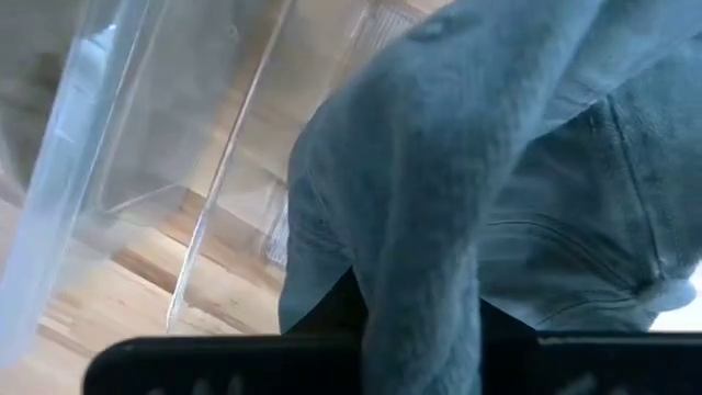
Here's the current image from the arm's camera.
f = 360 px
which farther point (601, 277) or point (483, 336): point (601, 277)
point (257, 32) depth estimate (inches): 9
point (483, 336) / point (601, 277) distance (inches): 4
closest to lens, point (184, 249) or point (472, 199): point (472, 199)
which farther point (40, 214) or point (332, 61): point (332, 61)
